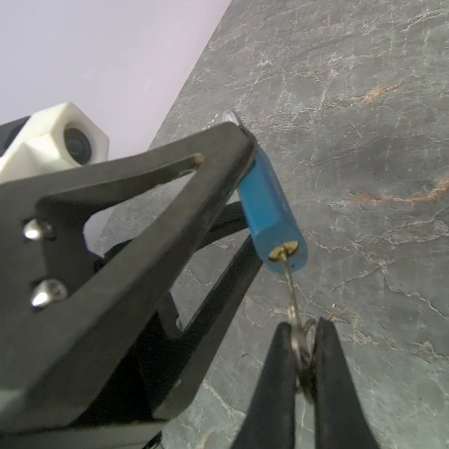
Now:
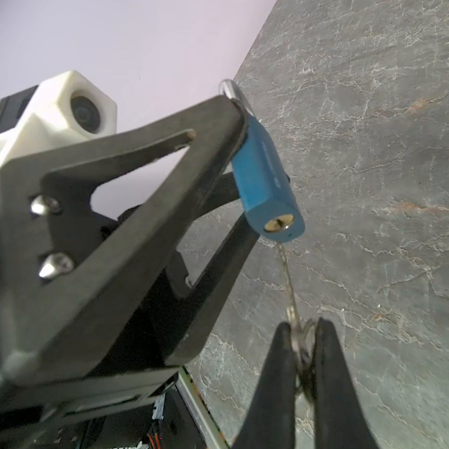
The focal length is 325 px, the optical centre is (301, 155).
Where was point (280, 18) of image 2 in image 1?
[238, 9]
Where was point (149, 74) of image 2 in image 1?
[96, 67]
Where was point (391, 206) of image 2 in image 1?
[346, 199]
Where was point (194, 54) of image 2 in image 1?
[147, 47]
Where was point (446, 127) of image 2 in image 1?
[401, 115]
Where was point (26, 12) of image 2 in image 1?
out of view
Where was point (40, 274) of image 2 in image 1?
moved
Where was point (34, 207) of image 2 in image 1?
moved
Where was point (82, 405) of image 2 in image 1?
moved
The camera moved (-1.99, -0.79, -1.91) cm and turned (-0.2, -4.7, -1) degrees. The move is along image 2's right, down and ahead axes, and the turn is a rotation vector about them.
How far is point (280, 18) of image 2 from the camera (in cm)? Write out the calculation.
In image 1: (238, 9)
Lens distortion: small, but non-square pixels can throw off triangulation
Depth by eye ~ 62.5 cm
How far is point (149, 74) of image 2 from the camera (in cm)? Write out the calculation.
In image 1: (96, 67)
Lens distortion: small, but non-square pixels can throw off triangulation
Depth by eye ~ 58.4 cm
